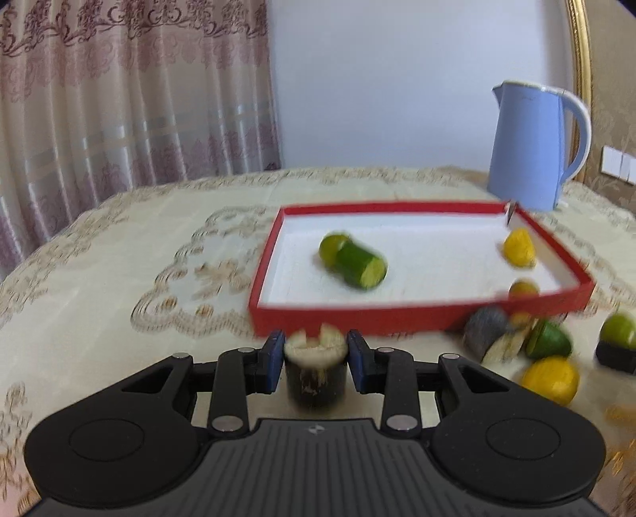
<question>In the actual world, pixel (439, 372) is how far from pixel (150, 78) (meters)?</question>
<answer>1.106 meters</answer>
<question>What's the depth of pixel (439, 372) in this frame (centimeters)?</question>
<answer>8.9 centimeters</answer>
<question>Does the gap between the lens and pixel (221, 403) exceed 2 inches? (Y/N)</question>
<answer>Y</answer>
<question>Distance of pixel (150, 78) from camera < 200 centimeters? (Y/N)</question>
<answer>Y</answer>
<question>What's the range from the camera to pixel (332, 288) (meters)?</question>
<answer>0.269 meters</answer>
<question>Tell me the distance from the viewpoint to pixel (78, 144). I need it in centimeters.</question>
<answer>62.5 centimeters</answer>
